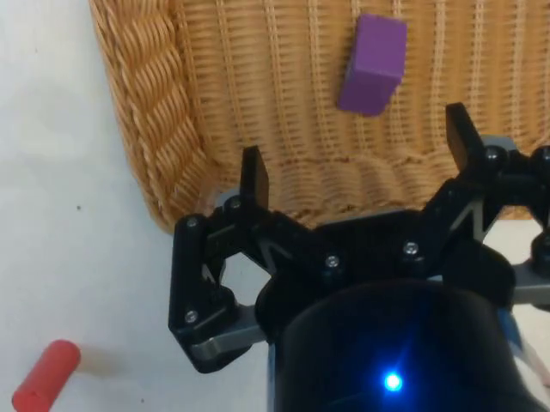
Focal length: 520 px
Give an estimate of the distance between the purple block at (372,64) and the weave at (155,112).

roughly 12.8 cm

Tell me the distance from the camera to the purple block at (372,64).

The camera is 30.1 cm from the purple block at (372,64).

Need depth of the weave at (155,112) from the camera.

30.4 cm from the camera.

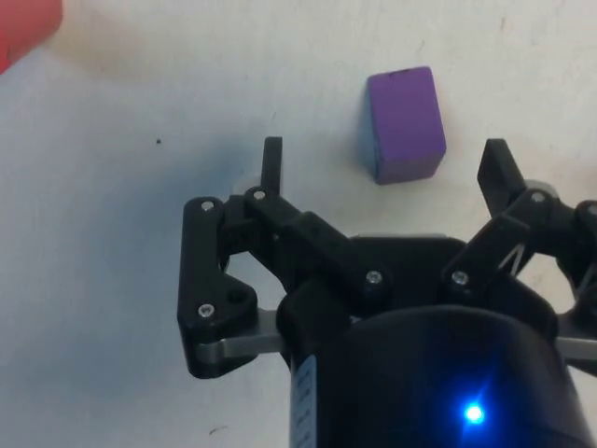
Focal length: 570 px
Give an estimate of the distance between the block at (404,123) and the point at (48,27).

roughly 15.6 cm

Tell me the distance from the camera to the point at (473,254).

The camera is 14.1 cm from the point at (473,254).

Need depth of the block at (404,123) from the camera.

25.2 cm from the camera.

